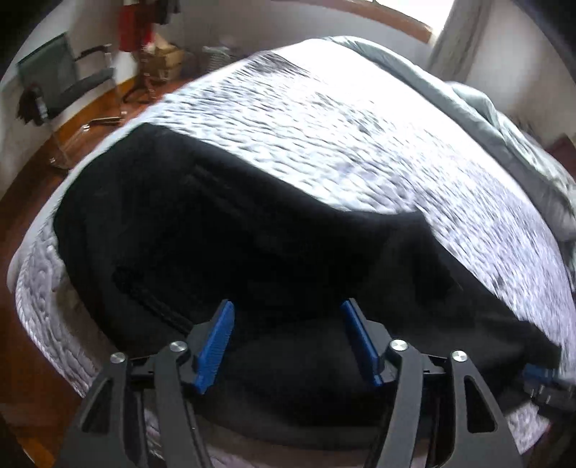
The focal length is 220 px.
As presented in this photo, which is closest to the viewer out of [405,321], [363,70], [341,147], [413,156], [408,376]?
[408,376]

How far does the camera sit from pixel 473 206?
306 mm

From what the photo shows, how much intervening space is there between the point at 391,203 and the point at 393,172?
71 millimetres

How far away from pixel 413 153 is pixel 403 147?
2.3cm

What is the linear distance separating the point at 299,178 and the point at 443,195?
250mm

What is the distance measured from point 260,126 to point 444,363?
323mm

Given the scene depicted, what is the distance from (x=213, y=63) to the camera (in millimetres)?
1343

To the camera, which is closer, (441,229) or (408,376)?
(408,376)

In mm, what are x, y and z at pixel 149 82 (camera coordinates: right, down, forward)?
(-1105, -1292, 1145)

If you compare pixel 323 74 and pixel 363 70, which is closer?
pixel 323 74

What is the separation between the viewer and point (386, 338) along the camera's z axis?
80 millimetres

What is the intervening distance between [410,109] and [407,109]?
0.040 m

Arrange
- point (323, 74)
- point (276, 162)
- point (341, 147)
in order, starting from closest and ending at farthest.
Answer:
1. point (276, 162)
2. point (341, 147)
3. point (323, 74)

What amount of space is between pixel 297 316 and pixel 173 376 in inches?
4.22

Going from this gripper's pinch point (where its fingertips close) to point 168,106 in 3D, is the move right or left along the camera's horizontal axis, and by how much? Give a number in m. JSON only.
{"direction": "left", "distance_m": 0.209}

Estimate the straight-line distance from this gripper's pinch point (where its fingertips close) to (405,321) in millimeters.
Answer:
109

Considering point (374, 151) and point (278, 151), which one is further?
point (374, 151)

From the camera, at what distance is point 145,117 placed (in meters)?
0.267

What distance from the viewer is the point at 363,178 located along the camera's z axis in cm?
25.5

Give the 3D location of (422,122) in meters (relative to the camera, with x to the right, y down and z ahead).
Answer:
(0.419, -0.378, 0.514)

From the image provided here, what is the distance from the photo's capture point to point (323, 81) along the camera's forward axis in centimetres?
47.7

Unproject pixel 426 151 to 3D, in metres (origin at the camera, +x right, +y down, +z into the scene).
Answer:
(0.296, -0.199, 0.374)

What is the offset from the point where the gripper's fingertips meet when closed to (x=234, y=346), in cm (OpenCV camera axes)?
(-3.5, 3.4, 0.4)

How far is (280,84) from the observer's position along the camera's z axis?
1.305 ft

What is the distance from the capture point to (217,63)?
136.2cm

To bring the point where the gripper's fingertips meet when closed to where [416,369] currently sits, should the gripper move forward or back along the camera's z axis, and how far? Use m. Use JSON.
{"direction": "back", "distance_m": 0.074}

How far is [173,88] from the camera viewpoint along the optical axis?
1.312 metres
